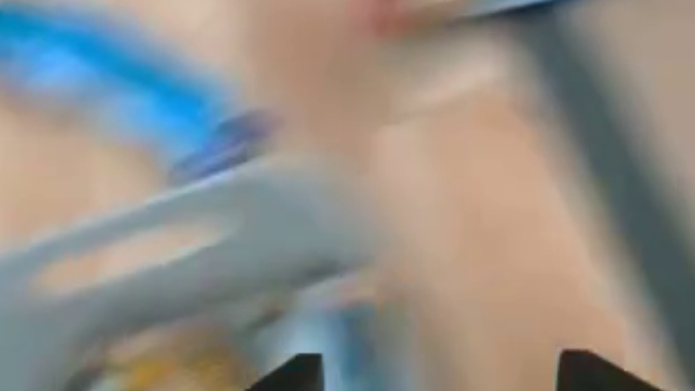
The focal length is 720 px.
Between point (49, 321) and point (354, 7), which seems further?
point (354, 7)

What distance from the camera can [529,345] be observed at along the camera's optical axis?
0.705ft

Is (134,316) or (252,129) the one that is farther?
(252,129)

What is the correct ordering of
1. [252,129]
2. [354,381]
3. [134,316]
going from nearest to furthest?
[354,381], [134,316], [252,129]

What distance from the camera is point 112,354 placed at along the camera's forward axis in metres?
0.222

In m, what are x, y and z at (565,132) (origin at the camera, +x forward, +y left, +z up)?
(0.228, -0.069, 0.020)

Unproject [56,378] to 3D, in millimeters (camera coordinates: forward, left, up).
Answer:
(228, 93, -59)

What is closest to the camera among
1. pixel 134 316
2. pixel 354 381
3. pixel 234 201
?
pixel 234 201

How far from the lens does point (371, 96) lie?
9.93 inches

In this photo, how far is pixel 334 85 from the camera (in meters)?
0.257

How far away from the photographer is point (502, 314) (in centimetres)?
22.0

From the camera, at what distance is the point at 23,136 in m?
0.285

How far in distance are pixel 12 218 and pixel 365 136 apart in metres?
0.138

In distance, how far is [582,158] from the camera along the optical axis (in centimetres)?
22.4

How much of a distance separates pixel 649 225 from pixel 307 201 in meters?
0.108

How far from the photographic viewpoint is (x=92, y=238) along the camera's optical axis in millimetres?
177

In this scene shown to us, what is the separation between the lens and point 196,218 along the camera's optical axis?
0.178m

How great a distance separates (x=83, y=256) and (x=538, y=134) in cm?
14.2

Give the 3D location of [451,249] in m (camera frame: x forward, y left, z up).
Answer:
(0.230, -0.034, -0.018)

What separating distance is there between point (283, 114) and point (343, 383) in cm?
10.2

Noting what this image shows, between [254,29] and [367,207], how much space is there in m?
0.081

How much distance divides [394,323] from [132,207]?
3.45 inches
